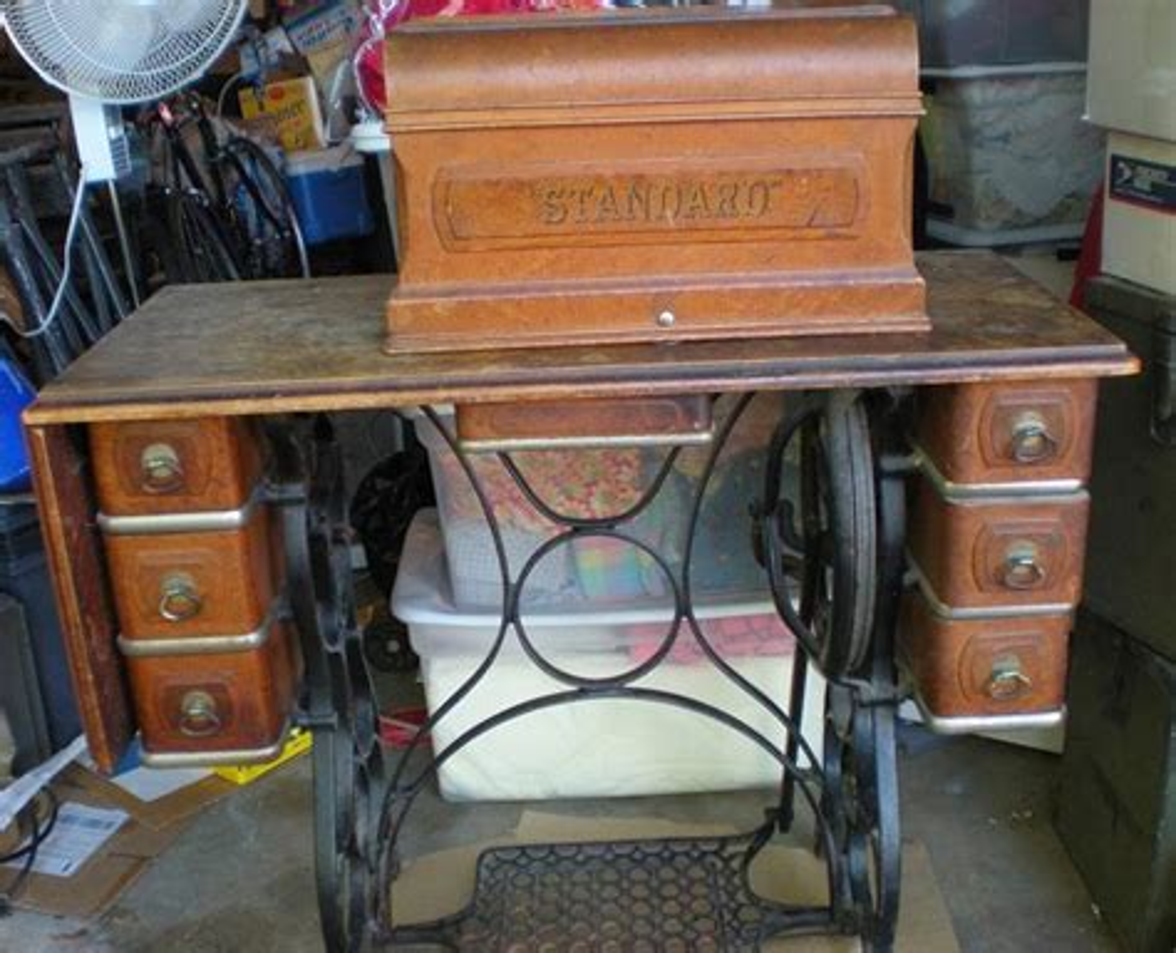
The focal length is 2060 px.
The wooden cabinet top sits 1.75 m from the camera.
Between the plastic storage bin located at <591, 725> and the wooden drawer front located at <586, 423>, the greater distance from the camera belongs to the plastic storage bin.
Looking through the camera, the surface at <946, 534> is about 1.80 m away.
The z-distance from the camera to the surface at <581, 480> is 2.31 m.
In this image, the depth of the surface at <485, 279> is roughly 1.75 m.
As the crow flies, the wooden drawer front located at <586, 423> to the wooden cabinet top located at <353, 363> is 0.21 m.
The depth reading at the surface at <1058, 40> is 2.53 m.
